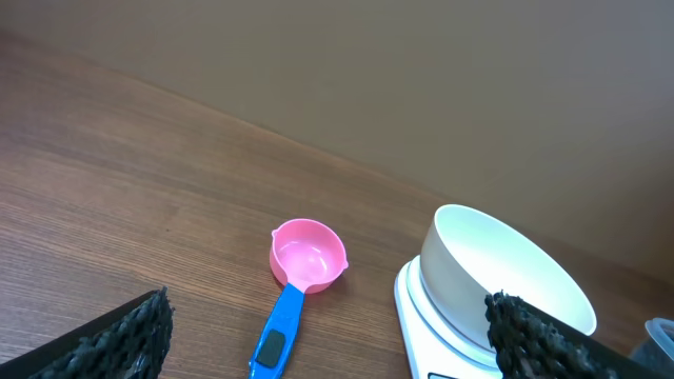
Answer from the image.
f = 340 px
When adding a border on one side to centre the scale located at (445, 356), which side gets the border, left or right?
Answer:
right
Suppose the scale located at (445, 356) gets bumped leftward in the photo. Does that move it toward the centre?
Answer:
yes
